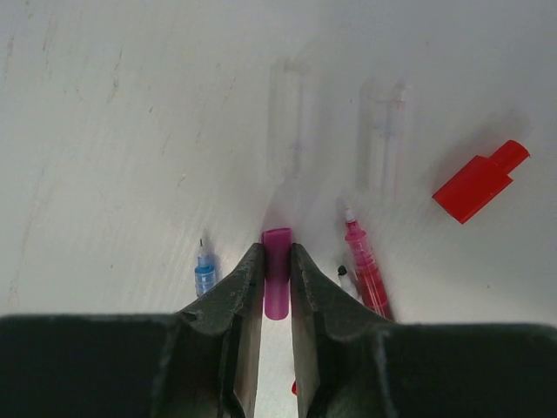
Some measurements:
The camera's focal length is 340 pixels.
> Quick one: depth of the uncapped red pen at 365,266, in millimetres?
I'd estimate 142 millimetres.
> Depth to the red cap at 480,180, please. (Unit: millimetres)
125 millimetres from the camera.
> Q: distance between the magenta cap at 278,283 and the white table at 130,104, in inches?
Straight line: 3.9 inches.
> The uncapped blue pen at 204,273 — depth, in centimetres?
Roughly 15.3 centimetres.
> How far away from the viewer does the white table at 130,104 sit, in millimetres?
Approximately 142 millimetres.
